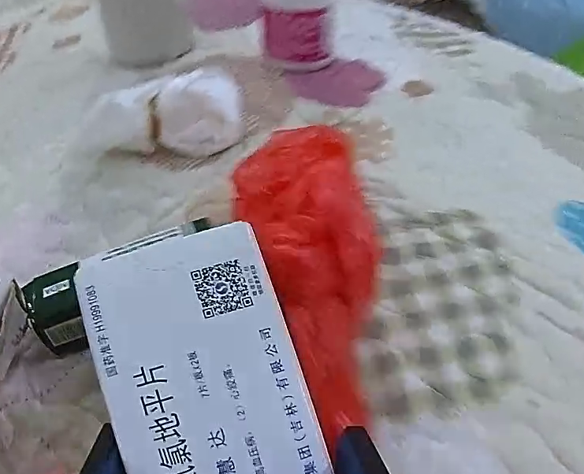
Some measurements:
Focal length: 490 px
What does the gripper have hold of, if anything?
It is holding a white box with Chinese text on it.
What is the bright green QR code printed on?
The QR code is black, not green.
I need the actual distance from the surface at [530, 146] to the surface at [144, 150], not the on-screen one.
Around 8.6 in.
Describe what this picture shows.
A white medicine box with Chinese text is in front of a dark green box, a crumpled red plastic bag and a crumpled white item on a patterned cloth, with containers in the background.
Measure the straight-line distance from the pale blue medicine box at [222, 457] to the surface at [415, 98].
Around 10.1 in.
i need the depth for the pale blue medicine box at [222, 457]
Around 3.6 in.
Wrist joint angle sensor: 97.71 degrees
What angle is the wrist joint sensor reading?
The wrist joint sensor reads 97.71 degrees.
What's the depth of the surface at [556, 361] in this frame?
Around 6.6 in.
